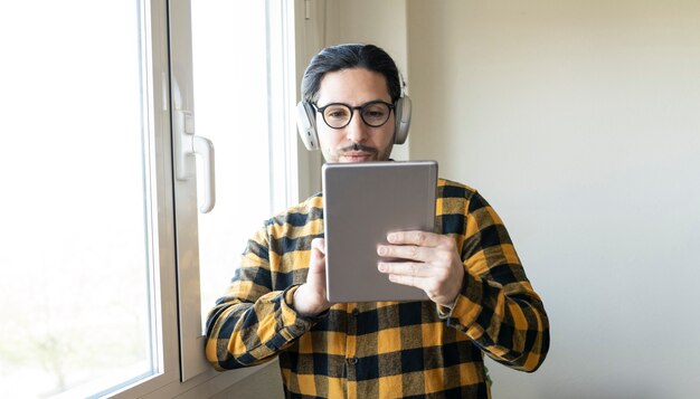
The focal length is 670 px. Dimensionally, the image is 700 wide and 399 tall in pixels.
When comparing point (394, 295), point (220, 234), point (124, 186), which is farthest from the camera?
point (220, 234)

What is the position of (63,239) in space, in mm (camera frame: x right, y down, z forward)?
(-430, 60, 1011)

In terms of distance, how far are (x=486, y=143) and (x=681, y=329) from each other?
2.63 feet

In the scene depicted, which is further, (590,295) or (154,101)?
(590,295)

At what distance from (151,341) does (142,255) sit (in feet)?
0.53

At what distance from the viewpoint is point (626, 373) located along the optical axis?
2.05m

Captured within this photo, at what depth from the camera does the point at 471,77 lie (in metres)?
2.18

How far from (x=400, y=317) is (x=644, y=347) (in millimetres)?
1163

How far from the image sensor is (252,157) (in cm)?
171

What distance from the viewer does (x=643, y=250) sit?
2.03 meters

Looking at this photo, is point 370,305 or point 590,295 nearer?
point 370,305

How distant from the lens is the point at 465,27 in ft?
7.19

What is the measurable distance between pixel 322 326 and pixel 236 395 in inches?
14.8

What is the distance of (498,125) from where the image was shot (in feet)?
7.07

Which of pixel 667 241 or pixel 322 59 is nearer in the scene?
pixel 322 59

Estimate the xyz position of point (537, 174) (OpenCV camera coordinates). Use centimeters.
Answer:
(59, -8, 213)

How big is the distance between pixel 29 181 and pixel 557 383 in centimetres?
173

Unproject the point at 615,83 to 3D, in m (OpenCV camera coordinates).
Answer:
(0.80, -0.35, 2.03)

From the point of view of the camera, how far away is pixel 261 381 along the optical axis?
5.20 feet

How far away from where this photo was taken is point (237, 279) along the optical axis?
1.31 meters

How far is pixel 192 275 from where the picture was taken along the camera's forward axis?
1.31 metres

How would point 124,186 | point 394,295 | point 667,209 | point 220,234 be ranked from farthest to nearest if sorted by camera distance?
point 667,209, point 220,234, point 124,186, point 394,295

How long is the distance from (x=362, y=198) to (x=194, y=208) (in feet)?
1.62
